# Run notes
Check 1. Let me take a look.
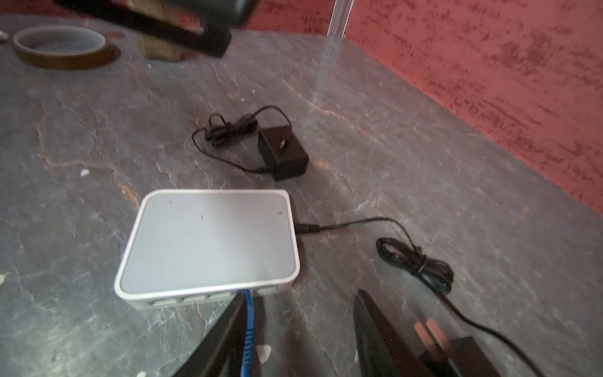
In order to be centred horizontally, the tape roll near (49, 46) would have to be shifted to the right.
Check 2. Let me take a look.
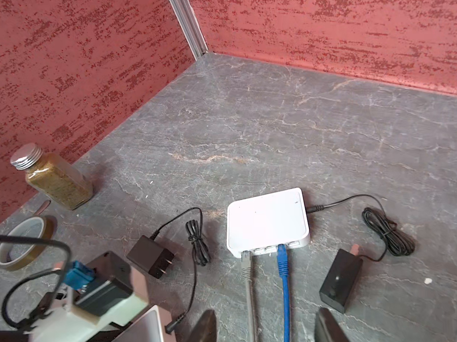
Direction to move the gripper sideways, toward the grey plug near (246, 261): left.
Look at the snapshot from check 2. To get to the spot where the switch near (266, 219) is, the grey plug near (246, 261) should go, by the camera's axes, 2.5cm to the right, 4.5cm up and 1.7cm forward.
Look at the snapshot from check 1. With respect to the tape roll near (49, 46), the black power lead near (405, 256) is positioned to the right in the frame.
